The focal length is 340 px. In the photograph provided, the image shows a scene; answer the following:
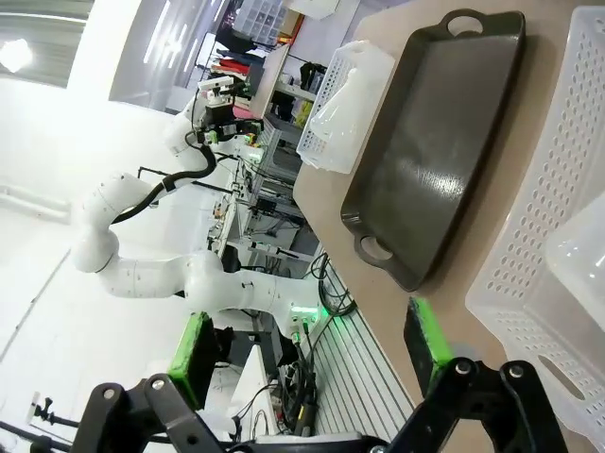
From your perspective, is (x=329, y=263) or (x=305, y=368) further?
(x=329, y=263)

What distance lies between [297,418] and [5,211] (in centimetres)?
328.0

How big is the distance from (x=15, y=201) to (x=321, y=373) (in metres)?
3.145

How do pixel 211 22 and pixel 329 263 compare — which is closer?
pixel 329 263

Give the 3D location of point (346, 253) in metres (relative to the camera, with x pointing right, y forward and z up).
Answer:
(0.082, 0.647, -0.038)

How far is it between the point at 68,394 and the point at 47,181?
1841 millimetres

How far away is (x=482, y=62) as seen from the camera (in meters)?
0.387

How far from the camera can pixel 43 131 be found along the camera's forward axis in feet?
7.171

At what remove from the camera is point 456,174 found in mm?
410

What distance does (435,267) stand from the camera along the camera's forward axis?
0.414 m

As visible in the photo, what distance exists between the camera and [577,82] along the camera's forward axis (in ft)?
0.658

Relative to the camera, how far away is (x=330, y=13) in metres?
3.732

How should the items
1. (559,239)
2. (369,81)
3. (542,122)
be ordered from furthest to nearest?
(369,81)
(542,122)
(559,239)

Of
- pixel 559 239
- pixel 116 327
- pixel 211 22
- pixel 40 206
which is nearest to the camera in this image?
pixel 559 239

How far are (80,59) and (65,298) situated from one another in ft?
6.479

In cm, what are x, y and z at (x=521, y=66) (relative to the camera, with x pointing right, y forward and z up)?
(26.9, 32.8, 20.6)

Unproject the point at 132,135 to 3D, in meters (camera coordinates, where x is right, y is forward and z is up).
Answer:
(-1.350, 2.426, 0.776)

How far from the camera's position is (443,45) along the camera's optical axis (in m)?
0.474

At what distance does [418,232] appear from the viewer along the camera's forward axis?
1.512 ft

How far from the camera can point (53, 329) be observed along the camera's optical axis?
1848mm

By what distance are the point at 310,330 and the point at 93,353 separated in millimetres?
1761

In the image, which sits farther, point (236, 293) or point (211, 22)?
point (211, 22)

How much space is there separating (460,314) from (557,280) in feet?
0.420
